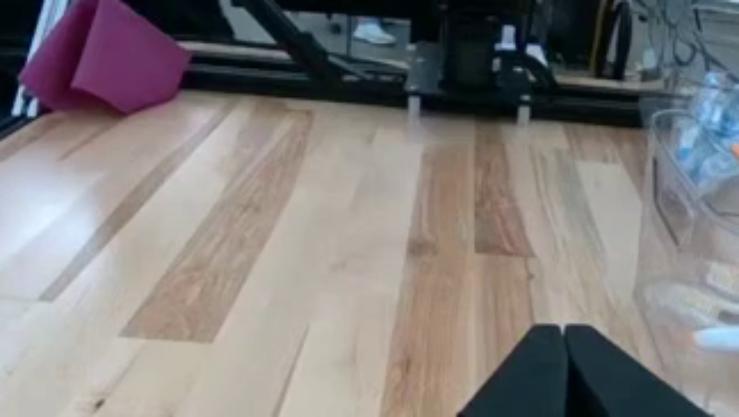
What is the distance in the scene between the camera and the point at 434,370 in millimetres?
364

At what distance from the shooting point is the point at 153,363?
36.7cm

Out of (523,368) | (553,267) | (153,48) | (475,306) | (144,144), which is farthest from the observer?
(153,48)

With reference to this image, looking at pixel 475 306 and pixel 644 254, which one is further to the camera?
pixel 644 254

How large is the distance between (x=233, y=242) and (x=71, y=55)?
0.29m

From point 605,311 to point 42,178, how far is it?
0.40m

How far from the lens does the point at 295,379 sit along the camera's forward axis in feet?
1.17

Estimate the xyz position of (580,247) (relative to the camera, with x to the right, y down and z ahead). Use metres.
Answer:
(0.143, 0.026, 0.487)

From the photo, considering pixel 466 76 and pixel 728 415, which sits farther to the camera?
pixel 466 76

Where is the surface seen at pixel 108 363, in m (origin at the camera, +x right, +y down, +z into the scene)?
(-0.120, 0.073, 0.367)

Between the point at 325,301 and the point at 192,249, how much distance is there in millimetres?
100

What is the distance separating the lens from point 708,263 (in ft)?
1.43

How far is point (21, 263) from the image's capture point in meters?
0.45

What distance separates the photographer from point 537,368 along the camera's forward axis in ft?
0.28

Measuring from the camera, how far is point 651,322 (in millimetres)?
404

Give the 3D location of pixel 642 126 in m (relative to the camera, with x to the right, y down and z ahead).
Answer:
(0.276, -0.084, 0.719)

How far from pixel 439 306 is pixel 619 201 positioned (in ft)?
0.71

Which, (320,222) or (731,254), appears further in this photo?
(320,222)

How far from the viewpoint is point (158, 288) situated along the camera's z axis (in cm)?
42.9

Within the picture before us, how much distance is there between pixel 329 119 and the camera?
2.295 ft

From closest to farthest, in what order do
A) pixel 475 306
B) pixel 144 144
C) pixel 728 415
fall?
pixel 728 415, pixel 475 306, pixel 144 144

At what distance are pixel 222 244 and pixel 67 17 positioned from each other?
1.017 feet

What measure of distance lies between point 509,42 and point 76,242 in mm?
459
